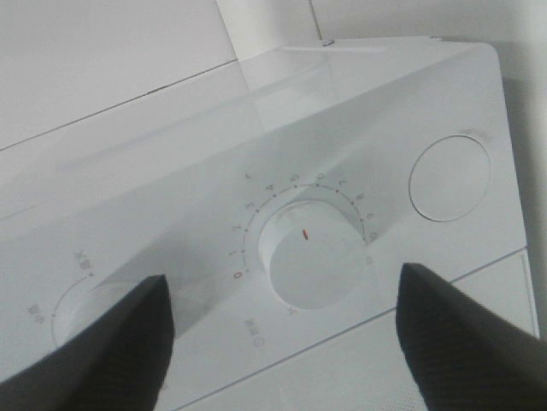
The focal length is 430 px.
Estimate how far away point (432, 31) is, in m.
0.225
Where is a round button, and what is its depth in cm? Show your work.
Position in the image: (449, 183)
Edge pixels: (449, 137), (449, 220)
Apparent span = 220 - 137 = 83 px
Real span ≈ 3.4 cm
Depth = focal length * real span / apparent span = 430 * 3.4 / 83 = 17.6 cm
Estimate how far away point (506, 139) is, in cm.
17.1
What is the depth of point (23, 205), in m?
0.177
